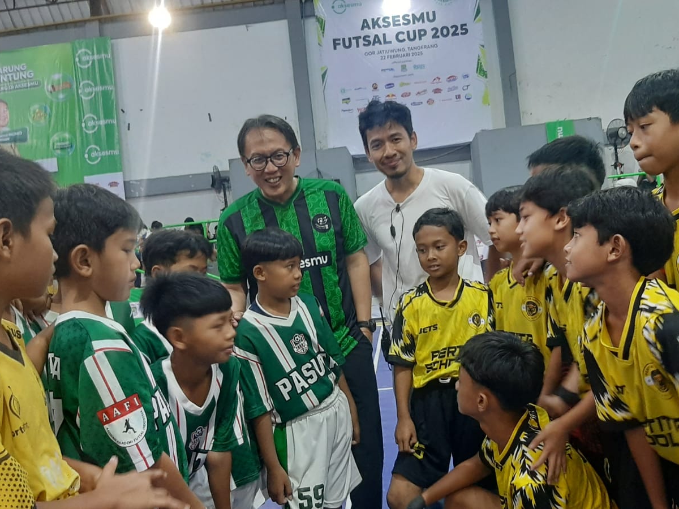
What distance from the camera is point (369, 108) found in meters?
2.68

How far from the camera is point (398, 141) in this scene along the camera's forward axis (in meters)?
2.63

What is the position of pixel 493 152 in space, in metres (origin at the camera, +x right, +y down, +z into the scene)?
(2.24, -1.48, 8.82)

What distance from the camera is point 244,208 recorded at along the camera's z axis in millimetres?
2583

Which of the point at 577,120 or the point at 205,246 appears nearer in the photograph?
the point at 205,246

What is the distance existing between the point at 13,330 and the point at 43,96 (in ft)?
32.7

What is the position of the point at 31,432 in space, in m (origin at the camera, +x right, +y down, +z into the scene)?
(-0.56, 0.32, 1.14)

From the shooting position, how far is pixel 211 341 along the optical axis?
1910 mm

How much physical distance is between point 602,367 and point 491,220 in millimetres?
885

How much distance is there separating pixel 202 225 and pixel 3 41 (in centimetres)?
530

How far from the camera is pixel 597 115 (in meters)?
9.50

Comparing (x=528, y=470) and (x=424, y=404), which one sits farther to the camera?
(x=424, y=404)

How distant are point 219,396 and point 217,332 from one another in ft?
0.96

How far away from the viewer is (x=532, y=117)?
9640 mm

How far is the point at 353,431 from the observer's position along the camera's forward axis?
2453 millimetres

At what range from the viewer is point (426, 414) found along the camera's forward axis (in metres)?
2.31

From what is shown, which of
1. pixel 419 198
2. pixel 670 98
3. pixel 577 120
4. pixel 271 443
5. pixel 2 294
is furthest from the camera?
pixel 577 120

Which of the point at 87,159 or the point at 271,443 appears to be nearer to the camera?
the point at 271,443

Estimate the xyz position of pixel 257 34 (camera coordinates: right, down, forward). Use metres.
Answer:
(-1.33, -3.59, 10.05)

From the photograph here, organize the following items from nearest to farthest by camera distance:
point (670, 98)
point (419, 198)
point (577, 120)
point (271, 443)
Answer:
point (670, 98)
point (271, 443)
point (419, 198)
point (577, 120)

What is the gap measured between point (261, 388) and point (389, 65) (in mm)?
8111

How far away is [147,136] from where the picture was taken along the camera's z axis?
10.2 metres

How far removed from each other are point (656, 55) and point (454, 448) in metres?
9.17
